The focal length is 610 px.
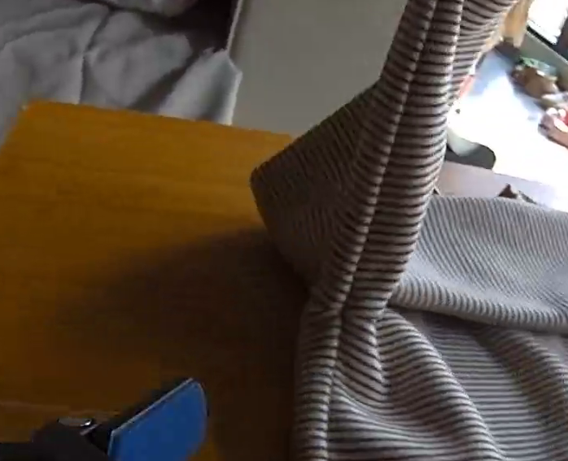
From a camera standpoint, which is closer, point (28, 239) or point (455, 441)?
point (455, 441)

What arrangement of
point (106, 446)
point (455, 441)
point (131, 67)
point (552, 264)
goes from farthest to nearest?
point (131, 67), point (552, 264), point (455, 441), point (106, 446)

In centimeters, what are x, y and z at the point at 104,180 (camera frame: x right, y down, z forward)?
(-11.2, -3.1, 36.6)

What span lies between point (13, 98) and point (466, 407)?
75.8 centimetres

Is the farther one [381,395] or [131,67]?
[131,67]

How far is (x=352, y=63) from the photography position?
0.835 m

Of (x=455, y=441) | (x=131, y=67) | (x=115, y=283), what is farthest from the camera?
(x=131, y=67)

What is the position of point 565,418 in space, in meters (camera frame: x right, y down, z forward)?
(0.131, 0.090, 0.258)

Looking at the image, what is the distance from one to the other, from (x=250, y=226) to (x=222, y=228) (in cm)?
1.8

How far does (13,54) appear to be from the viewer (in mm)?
759

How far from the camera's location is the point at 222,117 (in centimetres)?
83.0

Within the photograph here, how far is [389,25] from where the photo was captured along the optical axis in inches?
31.82

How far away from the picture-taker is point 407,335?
26.6 cm

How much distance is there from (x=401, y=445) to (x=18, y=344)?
6.60 inches

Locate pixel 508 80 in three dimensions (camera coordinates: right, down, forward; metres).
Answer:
(1.247, -0.866, 3.224)

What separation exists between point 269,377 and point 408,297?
79mm

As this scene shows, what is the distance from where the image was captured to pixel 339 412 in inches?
9.35

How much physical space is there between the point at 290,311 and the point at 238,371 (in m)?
0.053

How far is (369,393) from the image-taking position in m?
0.245

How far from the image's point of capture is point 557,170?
7.209ft

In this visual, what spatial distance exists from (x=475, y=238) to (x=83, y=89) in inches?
24.41

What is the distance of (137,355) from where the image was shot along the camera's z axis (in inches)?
10.25

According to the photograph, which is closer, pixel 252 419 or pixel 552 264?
pixel 252 419
